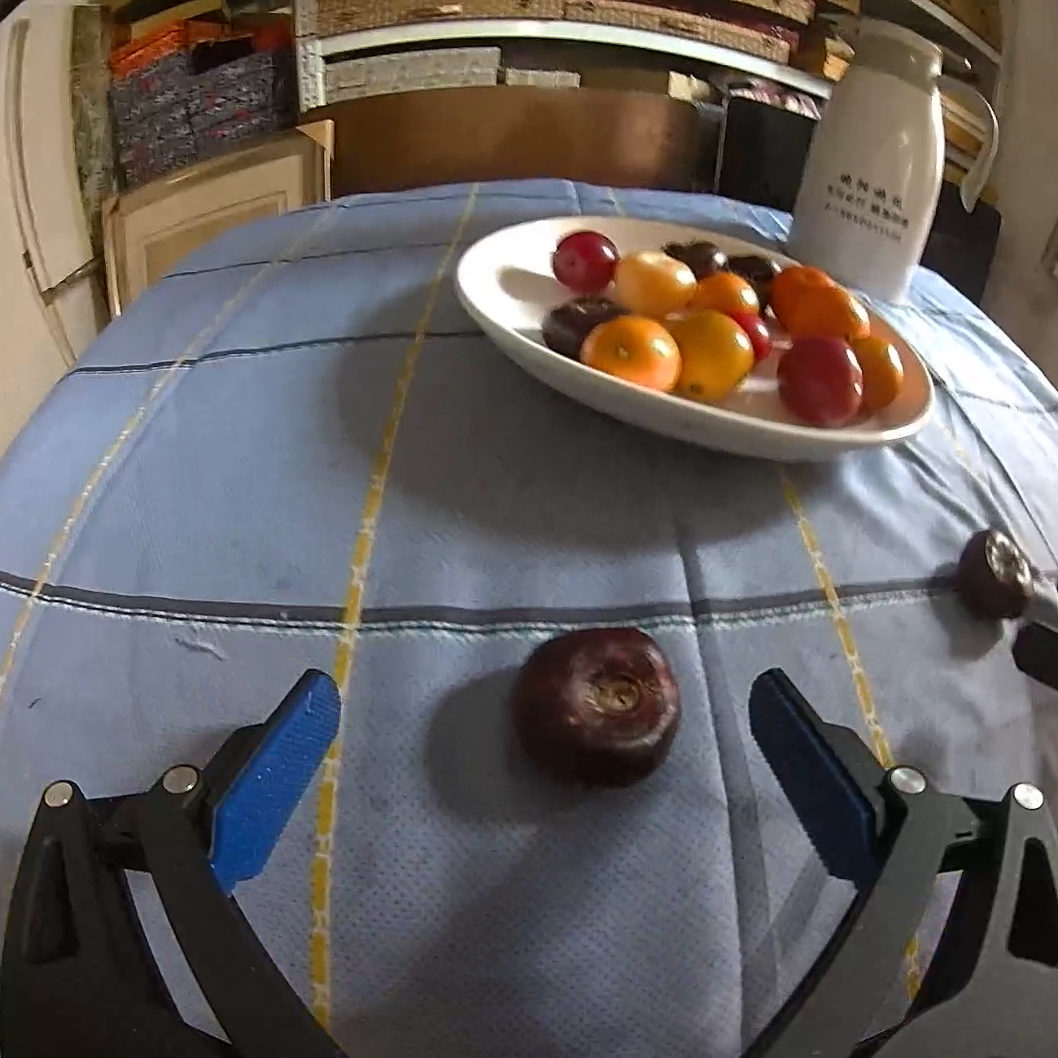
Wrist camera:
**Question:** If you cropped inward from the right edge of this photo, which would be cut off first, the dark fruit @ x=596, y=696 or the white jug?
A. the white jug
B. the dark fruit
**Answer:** A

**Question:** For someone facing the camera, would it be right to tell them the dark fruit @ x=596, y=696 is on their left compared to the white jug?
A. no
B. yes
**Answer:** A

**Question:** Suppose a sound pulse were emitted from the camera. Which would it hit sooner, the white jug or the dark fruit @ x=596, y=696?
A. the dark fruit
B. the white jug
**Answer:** A

